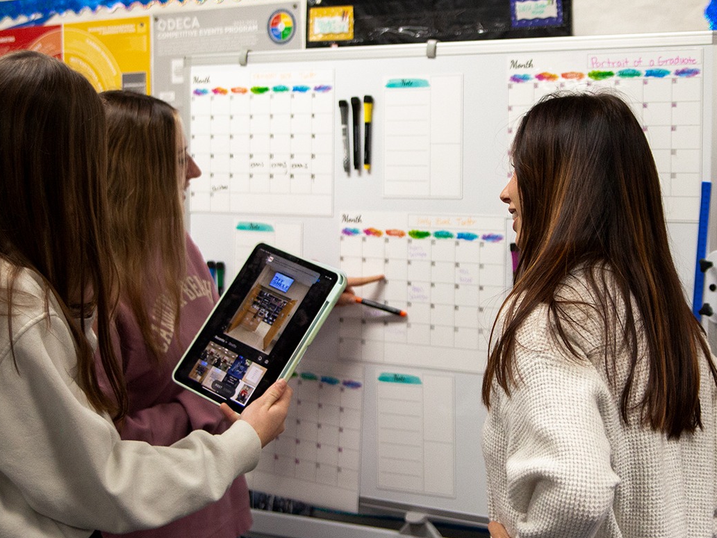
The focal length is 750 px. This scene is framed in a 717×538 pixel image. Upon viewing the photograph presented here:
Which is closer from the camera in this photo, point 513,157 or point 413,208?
point 513,157

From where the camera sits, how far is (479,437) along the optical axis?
58.5 inches

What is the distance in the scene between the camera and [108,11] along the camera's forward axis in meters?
1.91

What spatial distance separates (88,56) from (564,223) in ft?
4.84

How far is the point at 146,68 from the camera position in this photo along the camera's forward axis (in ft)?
6.15

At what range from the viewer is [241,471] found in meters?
1.04

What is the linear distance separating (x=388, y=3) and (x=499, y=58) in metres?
0.33

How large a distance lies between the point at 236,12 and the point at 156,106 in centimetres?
61

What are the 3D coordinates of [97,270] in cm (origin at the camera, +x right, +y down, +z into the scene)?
(-32, 0, 90)

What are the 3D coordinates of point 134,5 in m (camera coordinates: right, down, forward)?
(-0.57, -0.67, 1.88)

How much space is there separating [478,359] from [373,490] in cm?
35

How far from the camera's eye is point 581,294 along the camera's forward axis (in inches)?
35.1

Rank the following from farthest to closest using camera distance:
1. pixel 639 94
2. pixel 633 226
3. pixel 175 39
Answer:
pixel 175 39, pixel 639 94, pixel 633 226

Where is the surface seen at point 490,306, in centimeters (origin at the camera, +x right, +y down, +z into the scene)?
(26, 7, 148)

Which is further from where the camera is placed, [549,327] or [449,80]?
[449,80]

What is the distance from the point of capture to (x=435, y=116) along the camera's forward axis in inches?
59.2

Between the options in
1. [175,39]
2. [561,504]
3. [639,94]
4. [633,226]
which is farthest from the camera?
[175,39]

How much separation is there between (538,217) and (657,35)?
2.10ft

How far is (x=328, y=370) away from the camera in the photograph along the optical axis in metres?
1.56

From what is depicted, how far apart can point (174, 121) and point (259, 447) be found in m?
0.59

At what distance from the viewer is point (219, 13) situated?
71.4 inches

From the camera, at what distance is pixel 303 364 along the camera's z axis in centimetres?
158

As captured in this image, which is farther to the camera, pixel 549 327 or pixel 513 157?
pixel 513 157
